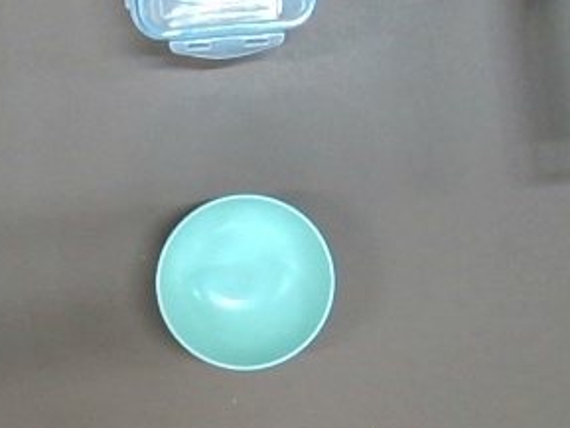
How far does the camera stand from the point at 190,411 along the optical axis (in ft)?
2.092

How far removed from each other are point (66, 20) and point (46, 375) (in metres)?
0.289

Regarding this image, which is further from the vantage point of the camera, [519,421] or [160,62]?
[519,421]

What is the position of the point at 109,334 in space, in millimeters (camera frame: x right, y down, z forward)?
(-145, 99, 620)

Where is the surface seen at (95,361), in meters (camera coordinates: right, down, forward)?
(-0.157, 0.122, 0.621)

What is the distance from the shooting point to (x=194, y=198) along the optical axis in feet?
2.014

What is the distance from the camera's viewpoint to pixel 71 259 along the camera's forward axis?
607mm

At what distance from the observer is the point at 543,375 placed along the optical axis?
0.671 metres

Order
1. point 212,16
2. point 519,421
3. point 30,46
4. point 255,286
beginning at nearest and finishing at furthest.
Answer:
point 212,16 → point 30,46 → point 255,286 → point 519,421

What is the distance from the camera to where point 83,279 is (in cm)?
61.0

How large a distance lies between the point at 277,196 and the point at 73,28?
0.689ft

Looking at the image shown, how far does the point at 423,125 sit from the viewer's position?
629mm

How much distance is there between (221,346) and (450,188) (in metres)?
0.225

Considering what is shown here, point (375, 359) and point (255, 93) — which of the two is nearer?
point (255, 93)

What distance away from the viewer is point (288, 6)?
0.541 meters

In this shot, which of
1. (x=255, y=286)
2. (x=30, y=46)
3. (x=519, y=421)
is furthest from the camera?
(x=519, y=421)

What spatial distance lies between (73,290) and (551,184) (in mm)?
399

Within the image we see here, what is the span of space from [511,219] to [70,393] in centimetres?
39.0

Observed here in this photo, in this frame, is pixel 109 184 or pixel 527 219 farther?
pixel 527 219

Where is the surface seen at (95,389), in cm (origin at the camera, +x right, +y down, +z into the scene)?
(-15.7, 14.5, 62.4)

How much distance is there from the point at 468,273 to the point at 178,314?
241 mm

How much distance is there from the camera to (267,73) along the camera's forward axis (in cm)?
60.7

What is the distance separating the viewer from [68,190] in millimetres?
599
